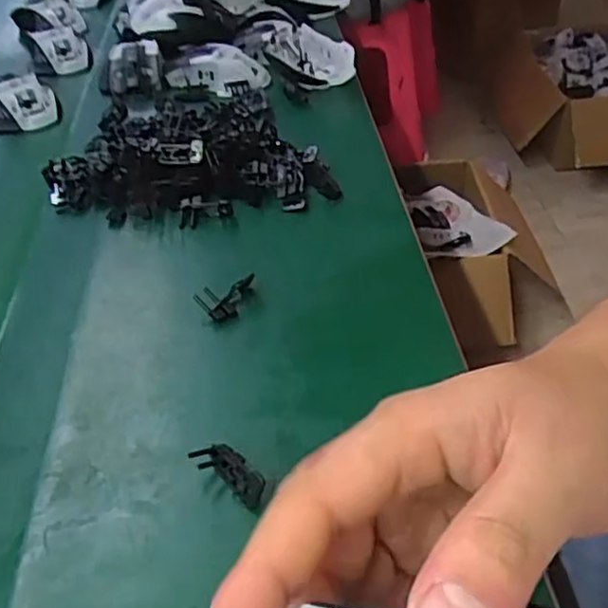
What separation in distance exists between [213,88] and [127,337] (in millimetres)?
349

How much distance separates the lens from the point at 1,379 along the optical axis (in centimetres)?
42.3

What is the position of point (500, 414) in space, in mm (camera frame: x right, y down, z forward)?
(59, 33, 206)

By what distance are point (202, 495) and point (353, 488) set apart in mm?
196

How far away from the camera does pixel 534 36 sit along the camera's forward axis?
192.4cm

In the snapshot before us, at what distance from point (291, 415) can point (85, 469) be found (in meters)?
0.118

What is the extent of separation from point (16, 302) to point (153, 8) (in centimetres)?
41.6

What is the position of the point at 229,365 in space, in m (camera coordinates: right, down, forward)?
(-0.047, 0.039, 0.436)

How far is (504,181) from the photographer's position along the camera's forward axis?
169.9 cm

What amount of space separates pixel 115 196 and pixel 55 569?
313 mm

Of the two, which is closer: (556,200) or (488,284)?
(488,284)

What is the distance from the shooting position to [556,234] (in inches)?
63.22

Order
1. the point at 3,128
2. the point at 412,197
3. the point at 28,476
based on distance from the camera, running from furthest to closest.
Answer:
the point at 412,197 → the point at 3,128 → the point at 28,476

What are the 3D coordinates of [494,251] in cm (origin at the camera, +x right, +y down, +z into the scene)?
(36.1, -9.9, 130.0)

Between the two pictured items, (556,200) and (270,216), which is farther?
(556,200)

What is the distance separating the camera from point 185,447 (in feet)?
1.266

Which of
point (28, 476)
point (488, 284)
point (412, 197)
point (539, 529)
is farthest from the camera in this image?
point (412, 197)

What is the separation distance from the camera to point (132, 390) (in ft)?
1.360

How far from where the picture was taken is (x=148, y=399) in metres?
0.410

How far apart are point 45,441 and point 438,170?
1.250 meters

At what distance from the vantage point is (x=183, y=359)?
435mm

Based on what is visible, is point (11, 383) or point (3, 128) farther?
point (3, 128)

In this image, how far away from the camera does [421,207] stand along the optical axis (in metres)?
1.405
